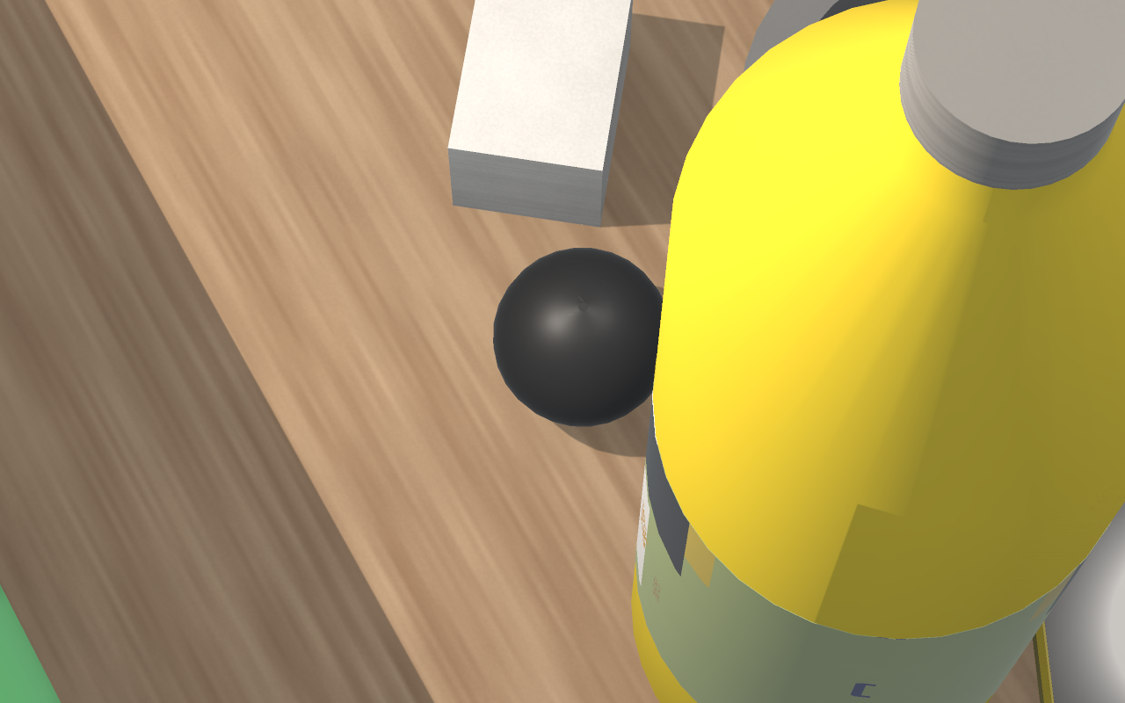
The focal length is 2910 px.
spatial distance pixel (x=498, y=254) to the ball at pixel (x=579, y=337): 5.7 cm
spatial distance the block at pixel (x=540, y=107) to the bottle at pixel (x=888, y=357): 26.7 cm
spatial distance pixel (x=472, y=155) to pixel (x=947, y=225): 28.4 cm
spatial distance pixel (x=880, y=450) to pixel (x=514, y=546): 25.5 cm
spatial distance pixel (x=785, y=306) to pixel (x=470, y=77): 26.2 cm
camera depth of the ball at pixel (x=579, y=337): 65.4 cm
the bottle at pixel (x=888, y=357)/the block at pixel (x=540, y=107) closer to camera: The bottle
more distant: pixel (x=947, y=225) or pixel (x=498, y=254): Pixel (x=498, y=254)
